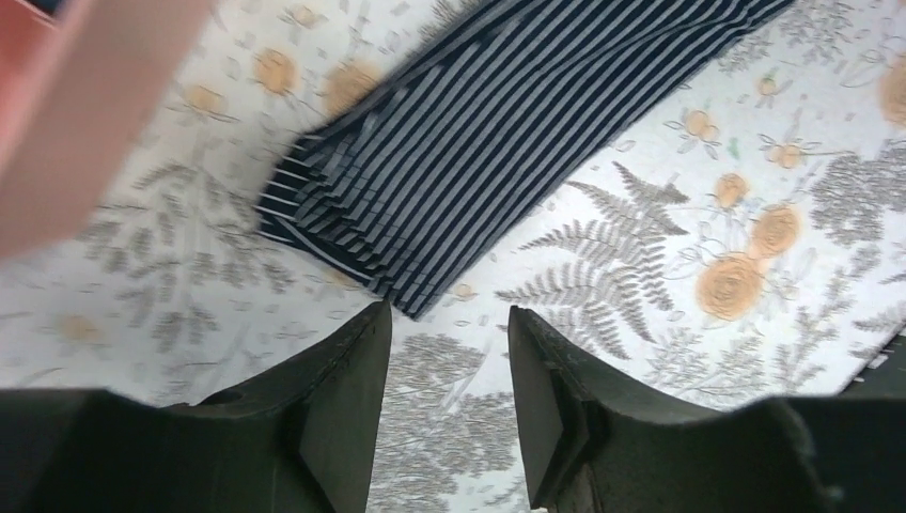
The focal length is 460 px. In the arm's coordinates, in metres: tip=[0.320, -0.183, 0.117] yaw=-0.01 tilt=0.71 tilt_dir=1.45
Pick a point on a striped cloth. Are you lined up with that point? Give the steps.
Striped cloth: at (404, 186)
Where the gripper would land if lowered vertically: (434, 264)
Offset right in the image ≈ -0.015 m
Offset up in the image ≈ 0.042 m
Image right, in the arm's axes = (cos(yaw), sin(yaw)) = (cos(-0.01), sin(-0.01)) = (1.000, -0.010)
Image up, in the arm's axes = (-sin(yaw), cos(yaw)) = (0.010, 1.000)
Move = offset right * image right + offset up * image up = -0.015 * (1.000, -0.010) + 0.042 * (0.010, 1.000) = (-0.015, 0.042) m
New position = tip + move = (0.320, -0.183) + (-0.015, 0.042) = (0.305, -0.141) m
Length of the move = sqrt((-0.015)^2 + 0.042^2) = 0.045 m
Lined up (within 0.02 m)? 0.045 >= 0.02, so no
